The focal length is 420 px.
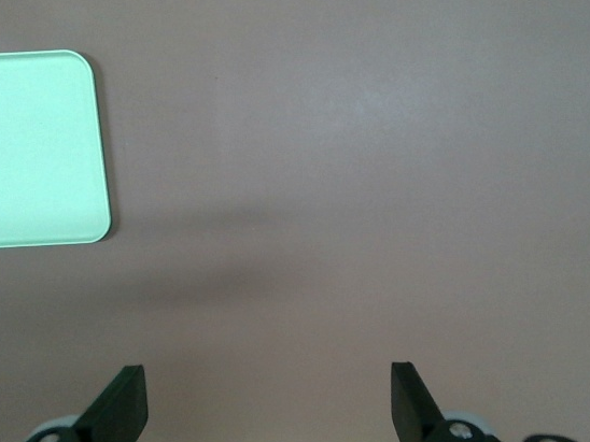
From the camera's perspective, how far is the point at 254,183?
591mm

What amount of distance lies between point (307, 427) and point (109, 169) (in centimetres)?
49.3

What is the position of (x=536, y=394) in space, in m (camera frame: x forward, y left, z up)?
(0.644, -0.377, -0.271)

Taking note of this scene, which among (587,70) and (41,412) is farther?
(41,412)

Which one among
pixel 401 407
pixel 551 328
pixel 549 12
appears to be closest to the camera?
pixel 401 407

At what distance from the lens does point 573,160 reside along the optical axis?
1.913ft

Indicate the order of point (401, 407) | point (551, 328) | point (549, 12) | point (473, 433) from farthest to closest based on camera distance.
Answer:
point (551, 328) > point (549, 12) > point (401, 407) > point (473, 433)

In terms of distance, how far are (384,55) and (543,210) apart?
0.318 m

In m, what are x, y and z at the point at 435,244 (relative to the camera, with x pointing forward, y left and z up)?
(0.605, -0.204, -0.035)

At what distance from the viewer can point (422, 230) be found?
602mm

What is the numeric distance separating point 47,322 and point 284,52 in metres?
0.529

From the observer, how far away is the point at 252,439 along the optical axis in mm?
659

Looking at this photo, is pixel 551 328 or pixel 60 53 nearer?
pixel 60 53

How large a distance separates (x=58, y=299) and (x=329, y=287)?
40.6 centimetres

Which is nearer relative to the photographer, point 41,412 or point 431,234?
point 431,234

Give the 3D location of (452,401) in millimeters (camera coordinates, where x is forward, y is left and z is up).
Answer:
(647, -246, -282)

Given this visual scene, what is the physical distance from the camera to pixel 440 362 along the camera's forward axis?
25.03 inches

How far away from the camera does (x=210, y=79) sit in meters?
0.567

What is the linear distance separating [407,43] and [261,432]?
0.619 m

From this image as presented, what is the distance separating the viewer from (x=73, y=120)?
0.575 meters

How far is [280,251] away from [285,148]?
14.7cm

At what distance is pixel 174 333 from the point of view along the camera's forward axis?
629mm

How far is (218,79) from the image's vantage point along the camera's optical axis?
0.567 meters
